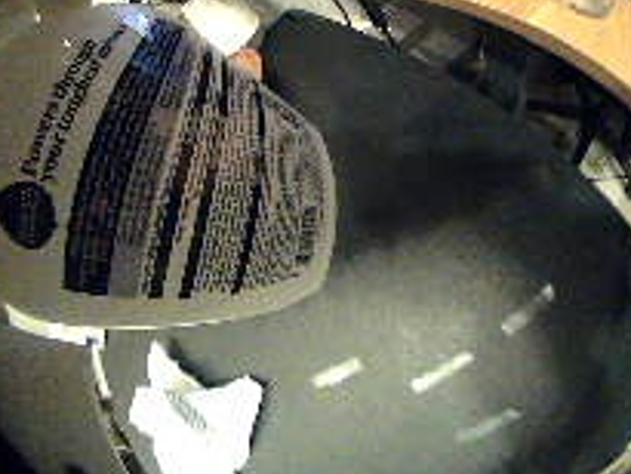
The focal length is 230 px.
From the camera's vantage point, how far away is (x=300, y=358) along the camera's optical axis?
0.21 metres

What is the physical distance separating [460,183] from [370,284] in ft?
0.35

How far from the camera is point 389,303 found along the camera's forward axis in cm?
17.4

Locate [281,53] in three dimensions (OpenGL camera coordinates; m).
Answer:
(-0.065, 0.301, -0.308)

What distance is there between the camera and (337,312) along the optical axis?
19.5 centimetres

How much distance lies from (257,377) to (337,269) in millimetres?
146

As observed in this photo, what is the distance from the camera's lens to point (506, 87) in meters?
0.30

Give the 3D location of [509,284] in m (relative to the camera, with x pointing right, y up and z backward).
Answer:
(0.130, -0.042, -0.130)

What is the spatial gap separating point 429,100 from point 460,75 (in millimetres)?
932

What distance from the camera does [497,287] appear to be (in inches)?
5.29

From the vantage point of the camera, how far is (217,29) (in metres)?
0.27

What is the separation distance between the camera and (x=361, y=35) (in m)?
0.23

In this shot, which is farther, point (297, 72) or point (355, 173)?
point (297, 72)

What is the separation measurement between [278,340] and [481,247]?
19.2cm

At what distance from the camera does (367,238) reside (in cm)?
19.0

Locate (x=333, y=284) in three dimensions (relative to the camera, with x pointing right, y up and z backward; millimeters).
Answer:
(15, -41, -200)

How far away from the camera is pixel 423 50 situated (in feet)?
2.03

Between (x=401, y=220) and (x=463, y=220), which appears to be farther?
(x=401, y=220)

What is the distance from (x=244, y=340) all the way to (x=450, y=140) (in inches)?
10.97

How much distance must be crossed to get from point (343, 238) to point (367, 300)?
2.17 inches

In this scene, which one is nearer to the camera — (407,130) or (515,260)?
(515,260)
